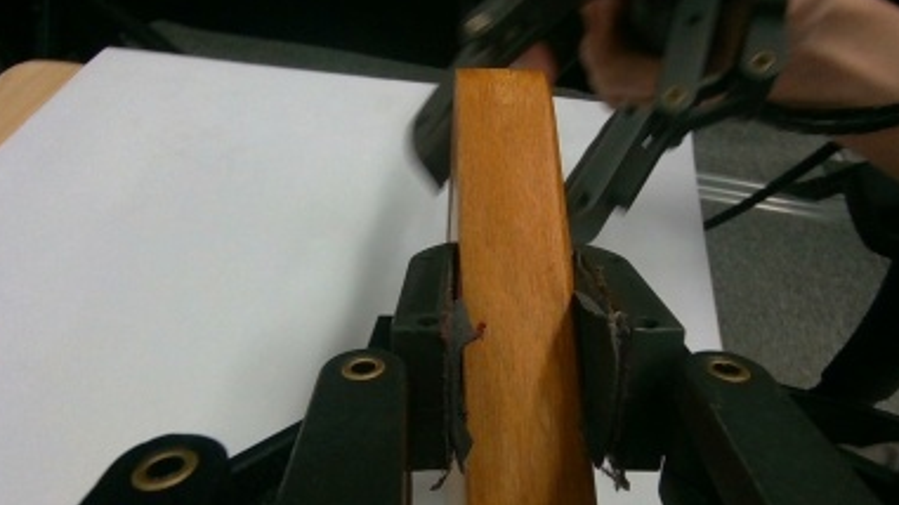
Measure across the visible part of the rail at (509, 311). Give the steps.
Actual size ≈ 1.8 cm
Opposite edges: (465, 313), (569, 310)
Size in the image = √((569 − 465)² + (313 − 310)²) = 104 px
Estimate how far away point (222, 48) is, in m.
1.438
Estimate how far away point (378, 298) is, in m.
0.305
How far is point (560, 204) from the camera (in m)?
0.099
